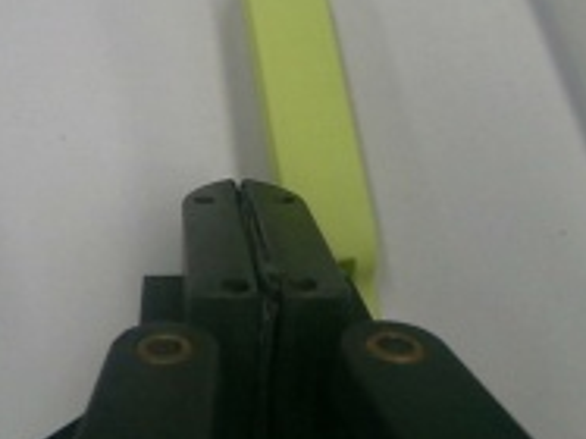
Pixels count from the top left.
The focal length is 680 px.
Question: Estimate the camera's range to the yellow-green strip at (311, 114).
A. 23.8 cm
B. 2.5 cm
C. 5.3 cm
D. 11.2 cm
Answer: D

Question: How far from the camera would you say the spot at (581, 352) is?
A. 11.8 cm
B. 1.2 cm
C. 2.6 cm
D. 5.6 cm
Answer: A

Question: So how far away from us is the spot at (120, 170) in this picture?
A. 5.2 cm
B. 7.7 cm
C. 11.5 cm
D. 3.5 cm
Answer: C

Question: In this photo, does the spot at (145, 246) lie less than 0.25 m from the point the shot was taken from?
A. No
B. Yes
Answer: B

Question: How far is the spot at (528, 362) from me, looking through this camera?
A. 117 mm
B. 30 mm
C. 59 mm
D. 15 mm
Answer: A

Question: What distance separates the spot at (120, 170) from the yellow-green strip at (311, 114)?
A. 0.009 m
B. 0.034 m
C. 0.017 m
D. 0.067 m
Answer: B

